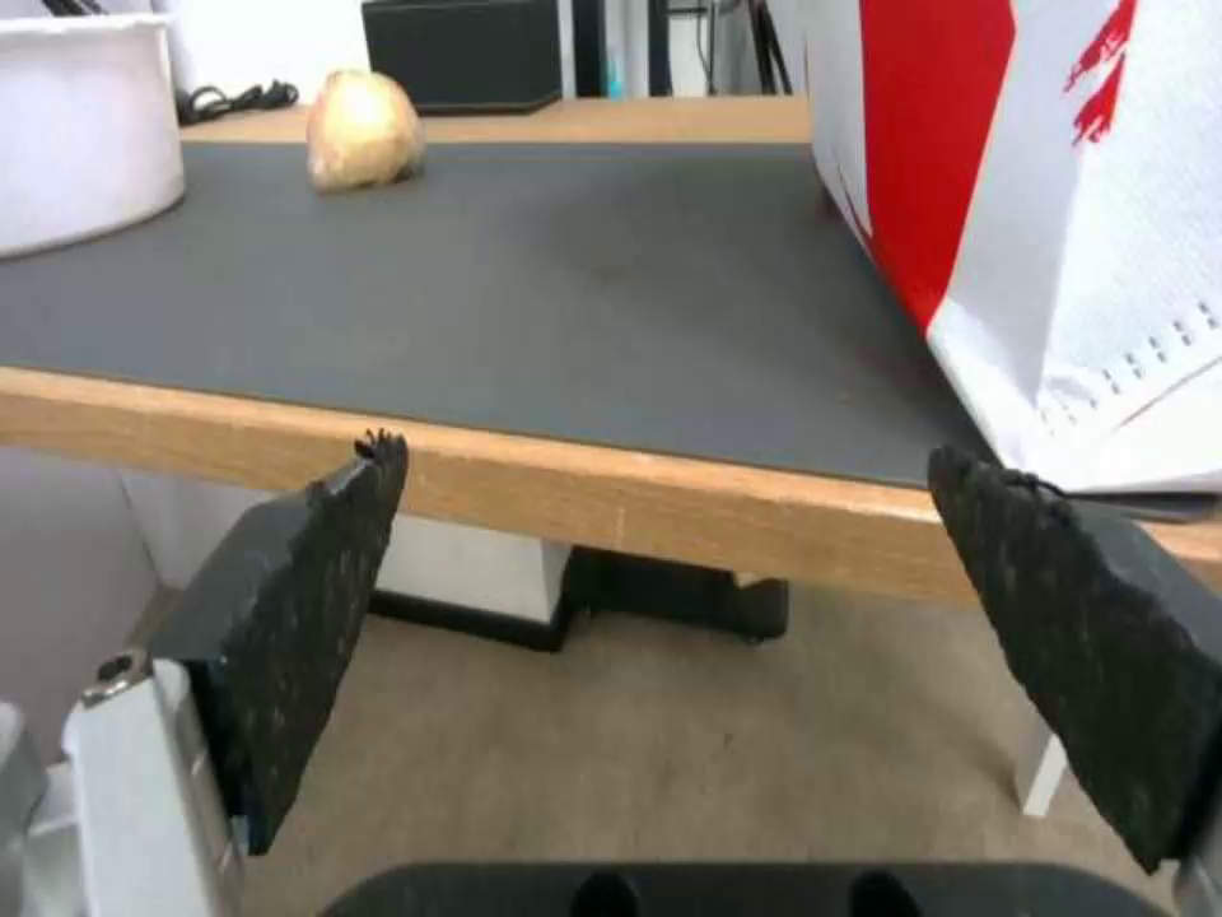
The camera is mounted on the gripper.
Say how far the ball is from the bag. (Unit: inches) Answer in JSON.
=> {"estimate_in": 16.7}
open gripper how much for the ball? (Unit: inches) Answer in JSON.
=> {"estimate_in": 3.2}
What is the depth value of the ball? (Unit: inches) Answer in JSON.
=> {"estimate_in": 17.6}
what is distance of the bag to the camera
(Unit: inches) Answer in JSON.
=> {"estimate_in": 6.4}
